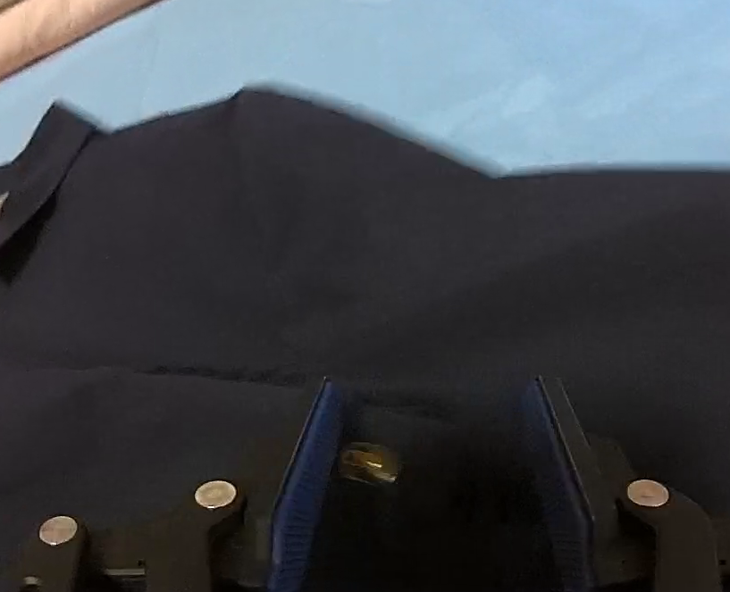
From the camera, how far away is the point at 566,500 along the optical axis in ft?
0.264

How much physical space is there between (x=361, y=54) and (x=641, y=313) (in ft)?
0.868

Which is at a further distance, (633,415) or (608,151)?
(608,151)

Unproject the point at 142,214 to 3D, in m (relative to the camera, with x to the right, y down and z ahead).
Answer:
(-0.113, -0.039, 0.259)

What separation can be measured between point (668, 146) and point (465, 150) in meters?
0.104

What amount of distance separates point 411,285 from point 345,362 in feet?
0.117

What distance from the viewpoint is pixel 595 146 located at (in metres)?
0.248

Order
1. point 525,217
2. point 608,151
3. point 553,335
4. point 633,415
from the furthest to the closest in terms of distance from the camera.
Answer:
point 608,151 → point 525,217 → point 553,335 → point 633,415

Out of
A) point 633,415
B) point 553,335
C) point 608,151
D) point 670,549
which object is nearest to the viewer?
point 670,549

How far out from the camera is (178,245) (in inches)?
9.41

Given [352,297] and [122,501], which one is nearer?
[122,501]

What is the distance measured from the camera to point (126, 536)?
77mm

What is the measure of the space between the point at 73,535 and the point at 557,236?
0.541 feet

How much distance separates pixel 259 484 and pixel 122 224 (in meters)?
0.212

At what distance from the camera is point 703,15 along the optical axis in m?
0.297

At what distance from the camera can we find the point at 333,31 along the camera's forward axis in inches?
14.34

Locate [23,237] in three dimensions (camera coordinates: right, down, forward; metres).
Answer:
(-0.199, -0.029, 0.273)

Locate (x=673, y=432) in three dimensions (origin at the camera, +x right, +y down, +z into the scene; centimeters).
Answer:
(8.2, 3.9, 12.9)

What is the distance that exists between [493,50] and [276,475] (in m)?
0.304

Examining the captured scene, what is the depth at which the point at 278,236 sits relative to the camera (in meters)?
0.224

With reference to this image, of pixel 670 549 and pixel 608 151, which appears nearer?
pixel 670 549

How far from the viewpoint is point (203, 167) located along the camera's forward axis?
0.874 feet

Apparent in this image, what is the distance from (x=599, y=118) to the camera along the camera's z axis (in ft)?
0.847
